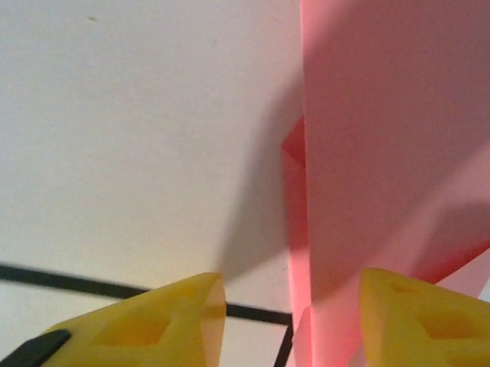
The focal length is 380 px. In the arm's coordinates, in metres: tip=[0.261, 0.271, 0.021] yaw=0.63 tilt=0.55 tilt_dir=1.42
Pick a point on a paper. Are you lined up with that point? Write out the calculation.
Paper: at (401, 172)
Spot straight below the gripper: (270, 272)
Error right in the image ≈ 0.043 m
Error up in the image ≈ 0.025 m
Image right, in the arm's axes = (cos(yaw), sin(yaw)) = (cos(0.63), sin(0.63)) = (0.808, 0.589)
Image up, in the arm's axes = (-sin(yaw), cos(yaw)) = (-0.589, 0.808)
Move = error right × image right + error up × image up = 0.043 × (0.808, 0.589) + 0.025 × (-0.589, 0.808) = (0.020, 0.046) m
Target = tip + move = (0.261, 0.271) + (0.020, 0.046) = (0.281, 0.317) m
Length of the move = √(0.020² + 0.046²) = 0.050 m
Lined up (within 0.02 m)? 0.050 ≥ 0.02, so no
